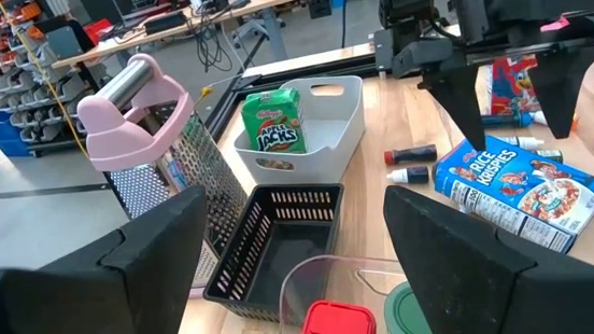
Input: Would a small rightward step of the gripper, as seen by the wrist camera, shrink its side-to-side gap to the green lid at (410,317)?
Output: Yes.
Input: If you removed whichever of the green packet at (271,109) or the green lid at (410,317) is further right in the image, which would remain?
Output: The green packet.
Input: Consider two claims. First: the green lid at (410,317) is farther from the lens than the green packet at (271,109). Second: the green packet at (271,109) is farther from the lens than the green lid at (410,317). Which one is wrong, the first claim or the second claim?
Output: The first claim.
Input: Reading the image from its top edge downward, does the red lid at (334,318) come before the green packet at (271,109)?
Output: No.
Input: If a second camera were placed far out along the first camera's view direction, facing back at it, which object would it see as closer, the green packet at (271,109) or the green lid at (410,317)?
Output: The green packet.
